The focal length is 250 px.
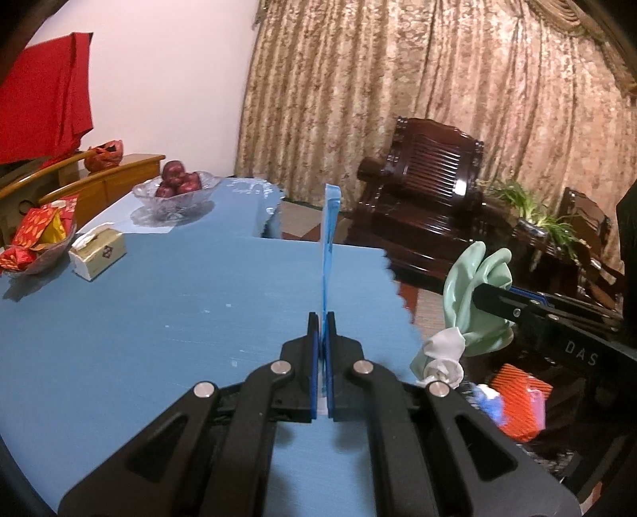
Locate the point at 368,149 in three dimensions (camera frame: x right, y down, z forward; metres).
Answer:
(0.409, -0.961, 1.928)

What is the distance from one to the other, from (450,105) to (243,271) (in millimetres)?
1975

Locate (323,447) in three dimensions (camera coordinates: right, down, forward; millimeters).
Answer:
(3, 186, 193)

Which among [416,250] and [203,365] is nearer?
[203,365]

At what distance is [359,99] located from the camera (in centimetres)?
175.2

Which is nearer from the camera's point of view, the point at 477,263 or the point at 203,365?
the point at 477,263

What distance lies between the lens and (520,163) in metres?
1.351

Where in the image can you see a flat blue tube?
(330, 238)

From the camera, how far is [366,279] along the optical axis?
0.454 meters

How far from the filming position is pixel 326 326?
0.108 meters

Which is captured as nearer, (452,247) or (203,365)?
(203,365)

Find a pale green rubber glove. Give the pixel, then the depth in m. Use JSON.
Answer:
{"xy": [458, 298], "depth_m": 0.163}

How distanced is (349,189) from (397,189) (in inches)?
22.10

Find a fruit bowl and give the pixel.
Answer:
(174, 191)

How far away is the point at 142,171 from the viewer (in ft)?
3.403

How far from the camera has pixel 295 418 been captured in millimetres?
66

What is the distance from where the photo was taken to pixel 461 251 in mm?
1176

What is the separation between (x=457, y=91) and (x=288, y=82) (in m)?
1.498

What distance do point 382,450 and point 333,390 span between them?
1.16 inches

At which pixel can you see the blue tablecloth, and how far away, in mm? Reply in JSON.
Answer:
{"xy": [159, 318], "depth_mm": 295}

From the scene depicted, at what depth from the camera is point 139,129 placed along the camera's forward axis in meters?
1.174
